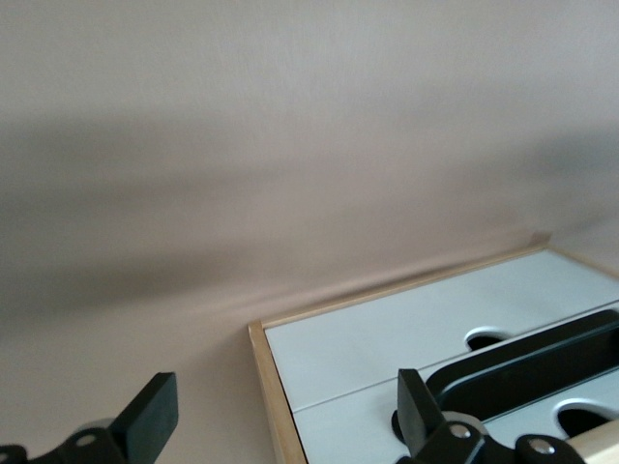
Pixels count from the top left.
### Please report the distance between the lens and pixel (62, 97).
23.9 cm

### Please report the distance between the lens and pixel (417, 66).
30.6 cm

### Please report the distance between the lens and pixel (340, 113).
30.1 cm

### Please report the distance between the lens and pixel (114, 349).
31.5 cm

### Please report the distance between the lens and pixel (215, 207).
29.8 cm

